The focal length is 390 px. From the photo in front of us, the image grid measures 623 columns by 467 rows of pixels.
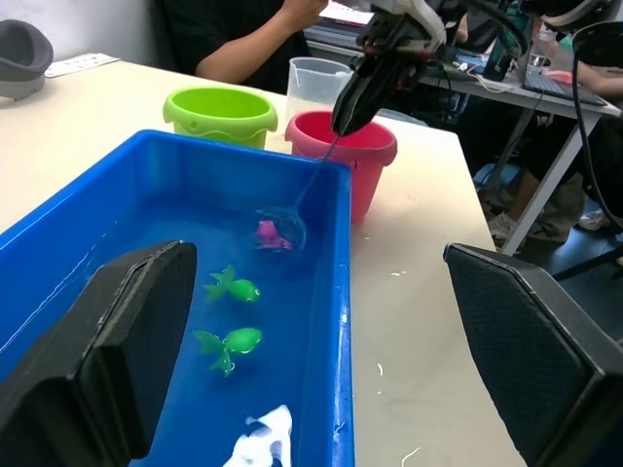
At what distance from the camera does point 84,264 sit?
0.274 meters

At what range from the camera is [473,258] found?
3.28 inches

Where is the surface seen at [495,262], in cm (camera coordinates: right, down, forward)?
(3.8, 0.6, 7.6)

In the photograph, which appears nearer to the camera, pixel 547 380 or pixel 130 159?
pixel 547 380

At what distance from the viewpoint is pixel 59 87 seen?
67.5 centimetres

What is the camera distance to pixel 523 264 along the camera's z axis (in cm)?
7.2

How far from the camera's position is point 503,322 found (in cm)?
7.3

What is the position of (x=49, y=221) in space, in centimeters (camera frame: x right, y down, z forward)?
(-16.0, -0.7, 23.6)

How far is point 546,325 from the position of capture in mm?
62

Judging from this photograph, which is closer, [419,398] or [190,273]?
[190,273]

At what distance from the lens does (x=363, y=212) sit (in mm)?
393

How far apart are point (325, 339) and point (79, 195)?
0.640 feet

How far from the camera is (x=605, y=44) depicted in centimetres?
34.8

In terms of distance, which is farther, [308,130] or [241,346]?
[308,130]

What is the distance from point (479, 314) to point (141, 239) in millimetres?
308

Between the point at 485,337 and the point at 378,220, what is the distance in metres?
0.370

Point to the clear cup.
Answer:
(316,88)

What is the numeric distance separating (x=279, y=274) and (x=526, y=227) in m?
1.335
